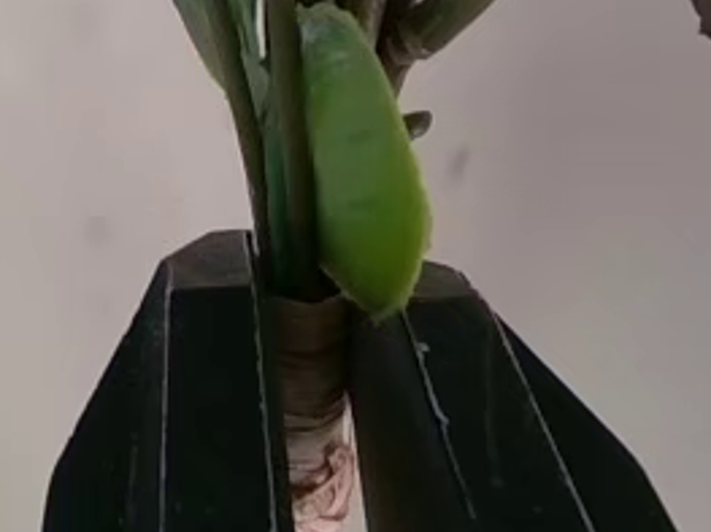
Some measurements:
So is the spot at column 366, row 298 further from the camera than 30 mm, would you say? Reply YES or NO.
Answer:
YES
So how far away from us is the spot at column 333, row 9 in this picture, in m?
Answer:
roughly 0.080 m
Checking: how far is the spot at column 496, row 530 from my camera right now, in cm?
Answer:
roughly 6.6 cm
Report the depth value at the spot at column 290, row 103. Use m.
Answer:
roughly 0.080 m
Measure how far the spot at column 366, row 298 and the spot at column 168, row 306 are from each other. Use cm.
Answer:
roughly 1.5 cm
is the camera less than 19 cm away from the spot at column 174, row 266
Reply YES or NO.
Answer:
YES
